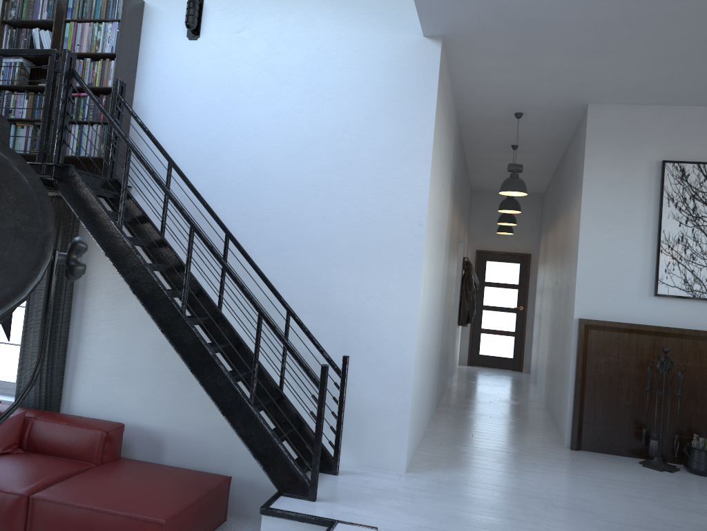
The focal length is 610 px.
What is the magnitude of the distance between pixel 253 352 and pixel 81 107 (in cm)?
248

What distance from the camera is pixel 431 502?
3.95 metres

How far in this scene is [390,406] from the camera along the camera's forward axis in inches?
180

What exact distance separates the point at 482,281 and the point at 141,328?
7.78m

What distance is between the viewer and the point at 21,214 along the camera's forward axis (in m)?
0.87

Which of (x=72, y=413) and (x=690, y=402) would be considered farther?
(x=690, y=402)

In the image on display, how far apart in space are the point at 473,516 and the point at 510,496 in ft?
1.83

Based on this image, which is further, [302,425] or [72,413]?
[72,413]

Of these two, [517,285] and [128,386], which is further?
[517,285]

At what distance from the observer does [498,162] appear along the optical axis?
29.5ft

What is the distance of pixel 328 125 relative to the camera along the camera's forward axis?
16.0ft

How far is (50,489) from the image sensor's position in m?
4.05

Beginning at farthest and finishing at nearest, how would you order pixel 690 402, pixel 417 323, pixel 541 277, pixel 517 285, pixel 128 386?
pixel 517 285 > pixel 541 277 > pixel 690 402 > pixel 128 386 > pixel 417 323

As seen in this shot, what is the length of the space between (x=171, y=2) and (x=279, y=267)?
2.51 meters

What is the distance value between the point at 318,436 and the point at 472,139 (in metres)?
5.03

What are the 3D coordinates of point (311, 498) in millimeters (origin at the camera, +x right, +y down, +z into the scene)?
(-262, 1587, 3769)

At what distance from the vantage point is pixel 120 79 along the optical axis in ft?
16.7

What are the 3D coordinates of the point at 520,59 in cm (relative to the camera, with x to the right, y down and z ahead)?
(137, -149, 504)

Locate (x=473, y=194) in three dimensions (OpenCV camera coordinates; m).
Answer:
(2.31, -0.89, 11.82)

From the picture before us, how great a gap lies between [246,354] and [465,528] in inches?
76.4

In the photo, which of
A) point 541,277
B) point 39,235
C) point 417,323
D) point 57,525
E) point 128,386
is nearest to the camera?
point 39,235

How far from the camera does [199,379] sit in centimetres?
401

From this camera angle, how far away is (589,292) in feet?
19.2
